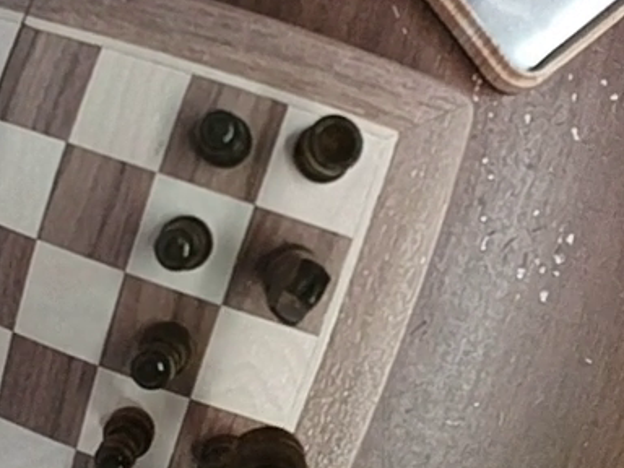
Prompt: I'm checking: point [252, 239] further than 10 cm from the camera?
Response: Yep

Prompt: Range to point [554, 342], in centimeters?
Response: It's roughly 19.2 cm from the lens.

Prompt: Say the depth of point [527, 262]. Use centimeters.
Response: Around 18.9 cm.

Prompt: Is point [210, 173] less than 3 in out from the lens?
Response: Nope

